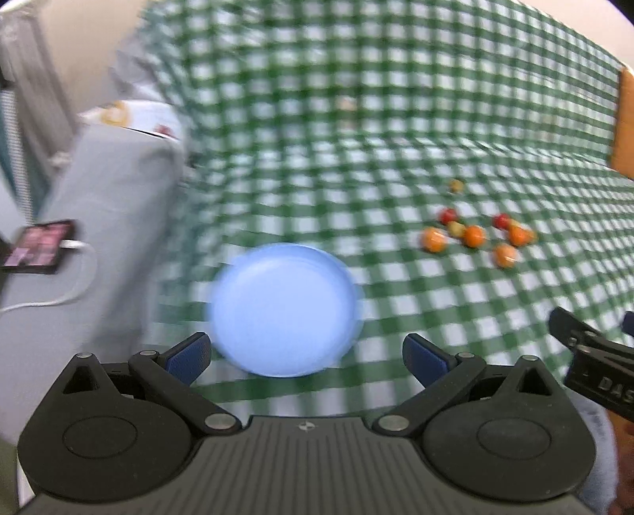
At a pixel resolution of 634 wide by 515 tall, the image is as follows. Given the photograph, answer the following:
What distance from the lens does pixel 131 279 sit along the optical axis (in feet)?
1.157

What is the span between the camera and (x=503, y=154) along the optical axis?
1.912 ft

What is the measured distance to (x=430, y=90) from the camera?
1.832ft

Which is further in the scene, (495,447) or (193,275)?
(193,275)

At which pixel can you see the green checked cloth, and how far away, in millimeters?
(357,119), 613 millimeters

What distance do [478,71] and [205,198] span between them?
69.9 cm

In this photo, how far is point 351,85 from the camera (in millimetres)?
555

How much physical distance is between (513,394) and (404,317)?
0.332 m

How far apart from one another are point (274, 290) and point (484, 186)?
484 millimetres

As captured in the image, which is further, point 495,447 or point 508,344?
point 508,344

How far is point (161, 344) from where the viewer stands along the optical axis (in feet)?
1.103

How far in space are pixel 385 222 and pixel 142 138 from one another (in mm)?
458

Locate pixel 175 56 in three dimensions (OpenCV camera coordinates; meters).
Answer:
(-0.278, -0.434, 0.453)

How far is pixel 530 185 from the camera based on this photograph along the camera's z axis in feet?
1.764

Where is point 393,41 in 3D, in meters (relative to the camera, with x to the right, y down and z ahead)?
(0.181, -0.482, 0.483)

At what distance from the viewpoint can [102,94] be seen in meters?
0.456

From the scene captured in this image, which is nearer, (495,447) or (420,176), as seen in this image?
(495,447)

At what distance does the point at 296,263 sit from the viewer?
43.4 centimetres

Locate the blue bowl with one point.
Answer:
(283,309)
